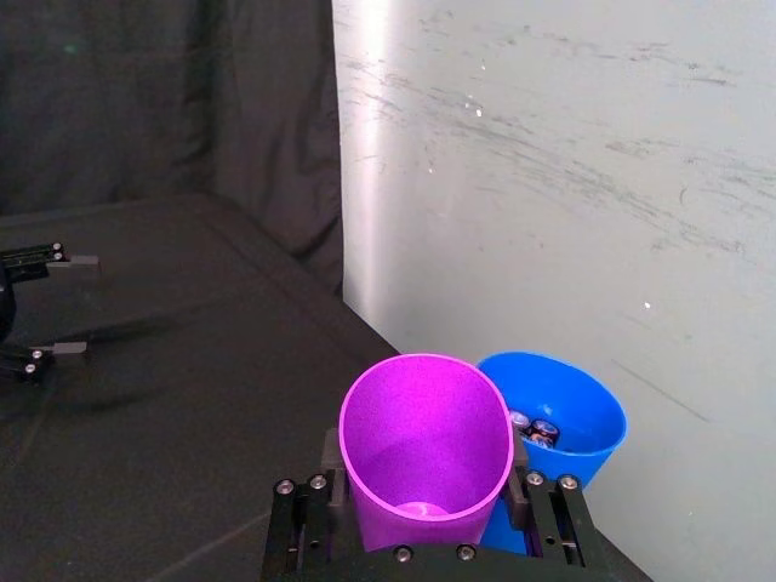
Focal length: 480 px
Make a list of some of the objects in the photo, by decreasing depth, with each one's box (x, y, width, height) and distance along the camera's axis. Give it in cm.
1. small battery: [529, 420, 30, 26], 22.3 cm
2. blue plastic cup: [479, 352, 148, 201], 21.1 cm

